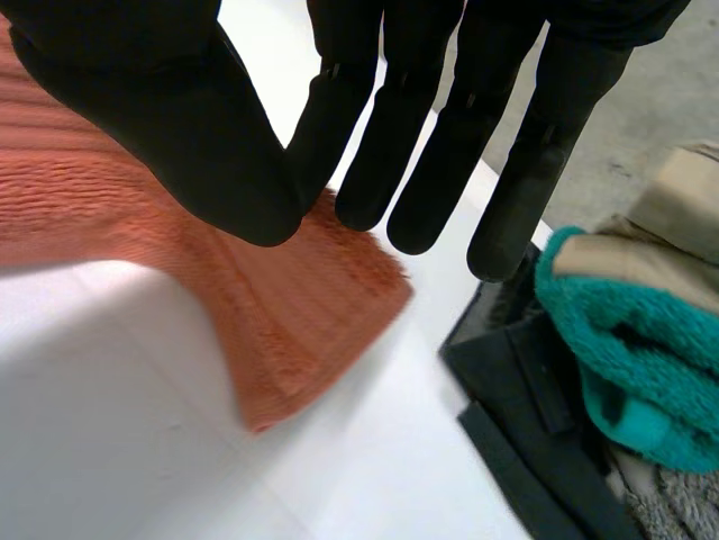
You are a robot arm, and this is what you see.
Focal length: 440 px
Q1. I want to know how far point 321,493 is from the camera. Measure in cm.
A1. Its depth is about 16.5 cm.

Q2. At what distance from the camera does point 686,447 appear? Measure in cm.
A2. It's roughly 16.9 cm from the lens.

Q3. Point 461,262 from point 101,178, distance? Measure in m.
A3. My estimate is 0.244 m.

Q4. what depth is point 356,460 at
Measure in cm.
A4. That's 18.1 cm.

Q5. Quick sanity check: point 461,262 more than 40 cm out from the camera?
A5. no

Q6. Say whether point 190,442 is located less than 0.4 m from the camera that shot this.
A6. yes

